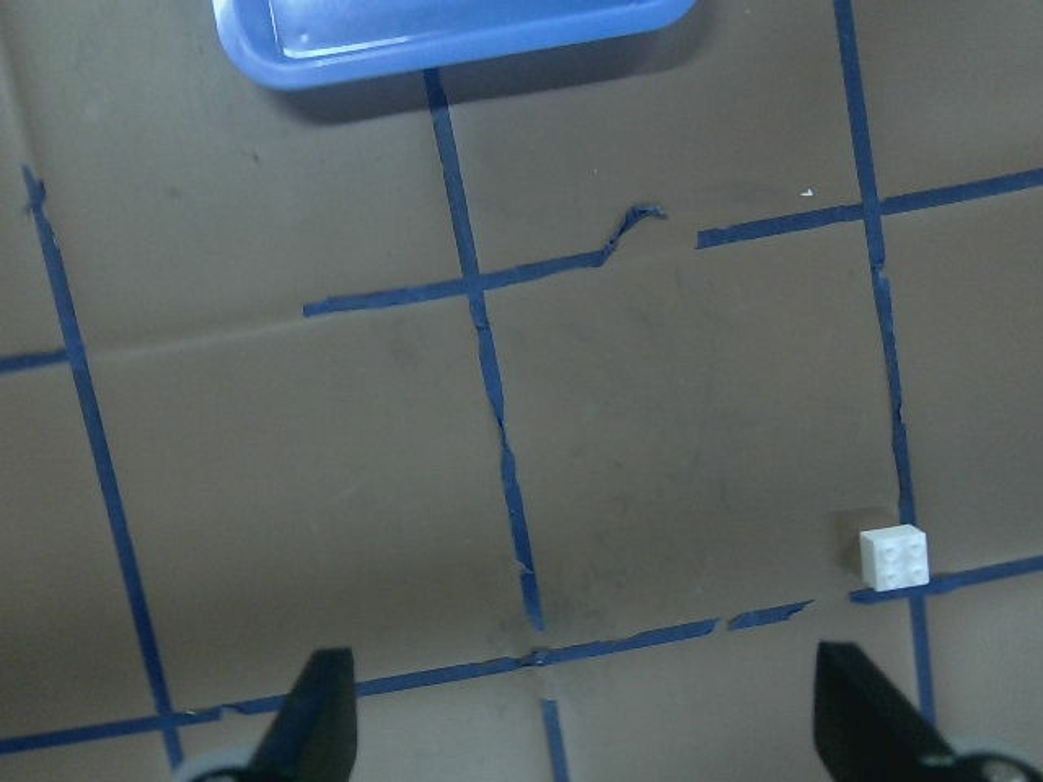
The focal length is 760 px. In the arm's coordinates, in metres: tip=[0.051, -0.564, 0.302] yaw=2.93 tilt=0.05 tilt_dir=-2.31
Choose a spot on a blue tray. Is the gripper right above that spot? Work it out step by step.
Blue tray: pixel (290, 44)
Going straight down, the gripper lands at: (534, 451)
Gap right in the image: about -0.133 m
Gap up in the image: about 0.239 m
Image right, in the arm's axes = (cos(yaw), sin(yaw)) = (cos(2.93), sin(2.93)) = (-0.978, 0.210)
Image up, in the arm's axes = (-sin(yaw), cos(yaw)) = (-0.210, -0.978)
Move = gap right * image right + gap up * image up = -0.133 * (-0.978, 0.210) + 0.239 * (-0.210, -0.978) = (0.080, -0.262) m
New position = tip + move = (0.051, -0.564) + (0.080, -0.262) = (0.131, -0.826) m
Length of the move = sqrt(0.080^2 + (-0.262)^2) = 0.274 m
Lined up (within 0.02 m)? 0.274 >= 0.02, so no
